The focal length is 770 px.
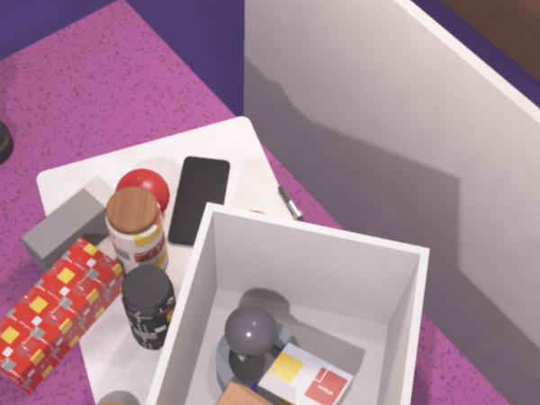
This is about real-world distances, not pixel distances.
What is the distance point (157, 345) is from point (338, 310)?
247mm

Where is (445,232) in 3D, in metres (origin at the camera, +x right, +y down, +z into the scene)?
(0.336, 0.058, 1.478)

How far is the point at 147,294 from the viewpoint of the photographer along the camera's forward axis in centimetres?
92.0

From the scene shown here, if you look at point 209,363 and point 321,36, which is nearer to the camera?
point 209,363

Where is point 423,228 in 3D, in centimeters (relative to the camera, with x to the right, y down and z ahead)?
(30.6, 5.1, 153.5)

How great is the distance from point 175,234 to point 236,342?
234mm

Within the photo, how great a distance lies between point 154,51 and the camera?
1.295 m

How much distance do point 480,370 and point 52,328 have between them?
1037 millimetres

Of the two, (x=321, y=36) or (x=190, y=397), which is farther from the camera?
(x=321, y=36)

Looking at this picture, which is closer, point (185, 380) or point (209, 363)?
point (185, 380)

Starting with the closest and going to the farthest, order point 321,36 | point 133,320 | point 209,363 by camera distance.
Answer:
point 133,320
point 209,363
point 321,36

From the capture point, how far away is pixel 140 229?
954mm

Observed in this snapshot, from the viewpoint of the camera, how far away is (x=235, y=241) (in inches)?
37.20

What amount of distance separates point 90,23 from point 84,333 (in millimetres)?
563

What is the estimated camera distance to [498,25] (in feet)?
8.275

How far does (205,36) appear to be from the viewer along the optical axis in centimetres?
256.2

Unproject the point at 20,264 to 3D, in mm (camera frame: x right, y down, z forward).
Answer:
(-352, 87, 1089)

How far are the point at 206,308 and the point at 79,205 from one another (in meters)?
0.227

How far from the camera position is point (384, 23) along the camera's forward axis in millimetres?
1268

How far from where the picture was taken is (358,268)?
0.935m

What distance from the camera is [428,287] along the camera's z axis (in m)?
1.657

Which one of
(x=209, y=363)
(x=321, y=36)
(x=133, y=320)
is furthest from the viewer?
(x=321, y=36)

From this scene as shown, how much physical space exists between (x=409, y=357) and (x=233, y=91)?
1.739 meters
